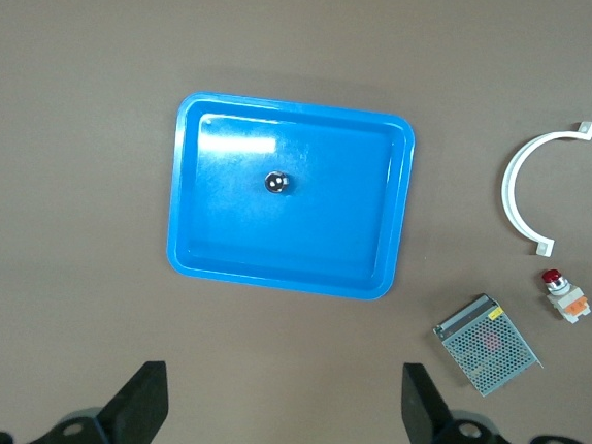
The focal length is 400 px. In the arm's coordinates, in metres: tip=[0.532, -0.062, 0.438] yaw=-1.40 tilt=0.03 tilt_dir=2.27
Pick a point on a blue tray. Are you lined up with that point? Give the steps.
Blue tray: at (314, 226)
Where the gripper would land: (309, 245)
Gap right in the picture ≈ 0.007 m
Gap up in the picture ≈ 0.028 m
Picture right, in the arm's axes = (cos(yaw), sin(yaw)) = (cos(-1.40), sin(-1.40)) = (0.170, -0.985)
Picture up, in the arm's axes = (-sin(yaw), cos(yaw)) = (0.985, 0.170)
Move = gap right * picture right + gap up * picture up = 0.007 * (0.170, -0.985) + 0.028 * (0.985, 0.170) = (0.029, -0.002) m
Goal = tip + move = (0.532, -0.062) + (0.029, -0.002) = (0.561, -0.064) m
Distance to move = sqrt(0.029^2 + (-0.002)^2) = 0.029 m
Lined up (within 0.02 m)? 0.029 >= 0.02, so no
